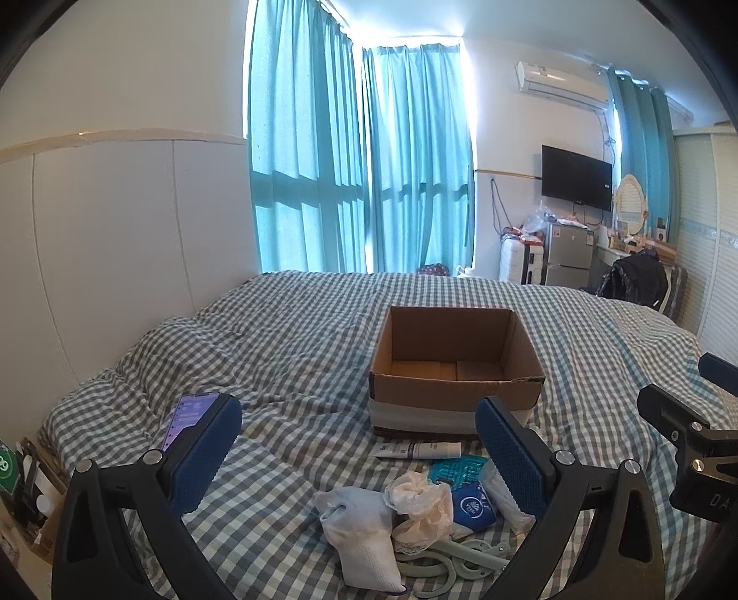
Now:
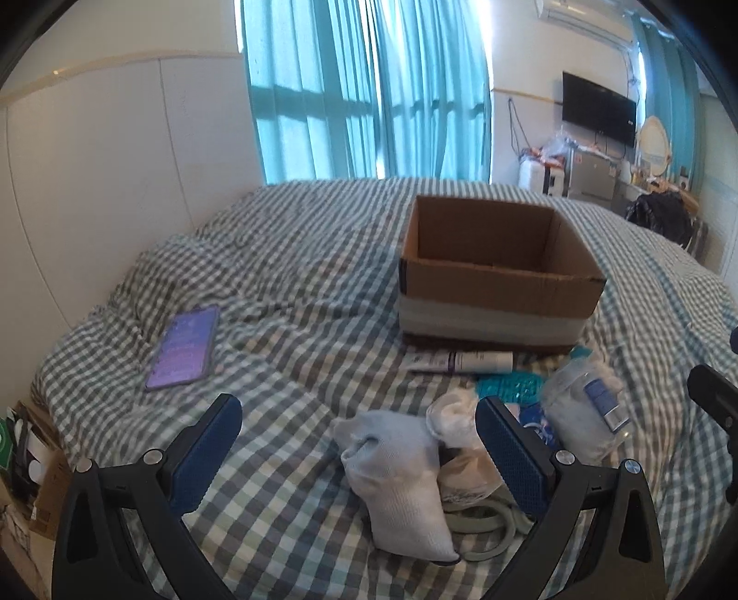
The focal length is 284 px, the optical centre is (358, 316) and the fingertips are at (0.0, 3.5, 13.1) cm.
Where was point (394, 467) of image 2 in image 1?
[357, 525]
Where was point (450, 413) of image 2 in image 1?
[401, 490]
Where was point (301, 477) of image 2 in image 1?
[289, 532]
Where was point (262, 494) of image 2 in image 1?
[260, 541]
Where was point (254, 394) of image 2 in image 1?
[253, 471]
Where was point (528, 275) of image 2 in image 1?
[473, 383]
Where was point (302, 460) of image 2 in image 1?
[290, 520]
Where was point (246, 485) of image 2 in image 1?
[249, 534]
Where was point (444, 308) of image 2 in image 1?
[405, 409]
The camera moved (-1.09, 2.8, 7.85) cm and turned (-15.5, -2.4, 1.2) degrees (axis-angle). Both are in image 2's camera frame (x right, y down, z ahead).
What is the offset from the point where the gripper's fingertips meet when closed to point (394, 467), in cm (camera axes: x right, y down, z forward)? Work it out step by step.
In image 1: (357, 525)
Lens distortion: too large to triangulate
Depth by eye ≈ 14.6 cm
Right of the camera ≈ 2.1 cm
Down from the camera ≈ 8.7 cm
Offset = (right, down, depth) − fingertips = (2.1, 8.7, 14.6) − (0.0, 3.5, 13.1) = (2.1, 5.2, 1.5) cm
Between the fingers? no
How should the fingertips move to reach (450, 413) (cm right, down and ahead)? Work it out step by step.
In image 1: (401, 490)
Lens distortion: significant, but it mostly cancels in the depth
Corrected for the turn = (401, 490) rotated by (15.5, 2.4, -1.2) degrees = (410, 397)
Parallax in x = 410 − 450 = -40 px
Pixels from centre = 410 − 358 = 52 px
Depth = (focal length × move right − pixels from centre × move ahead) / parallax = (284 × (-1.09) − 52 × 7.85) / (-40) = (-309.56 − 408.2) / (-40) = -717.76 / (-40) = 17.9 cm
Right of the camera ≈ 6.3 cm
Down from the camera ≈ 6.7 cm
Offset = (right, down, depth) − fingertips = (6.3, 6.7, 17.9) − (0.0, 3.5, 13.1) = (6.3, 3.2, 4.8) cm
Between the fingers? no
